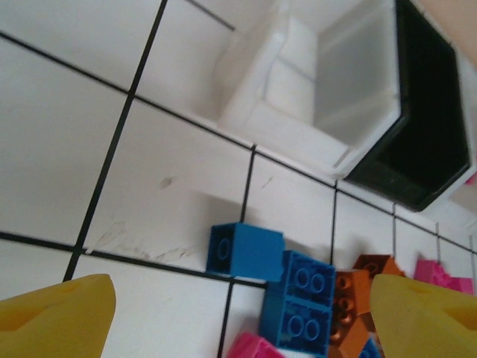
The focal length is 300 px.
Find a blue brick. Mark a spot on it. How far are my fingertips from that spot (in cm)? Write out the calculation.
Where the fingertips would meet: pixel (241, 288), depth ≈ 9.4 cm
Blue brick: pixel (247, 250), depth ≈ 18.0 cm
Ahead = object depth − fingertip depth = 18.0 − 9.4 = 8.6 cm
Right of the fingertips ≈ 0.5 cm
Down from the fingertips ≈ 0.8 cm
Total distance = √(ahead² + right² + down²) = √(8.6² + 0.5² + 0.8²) = 8.7 cm
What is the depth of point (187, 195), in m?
0.20
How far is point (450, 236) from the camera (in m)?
0.40
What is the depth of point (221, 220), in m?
0.21
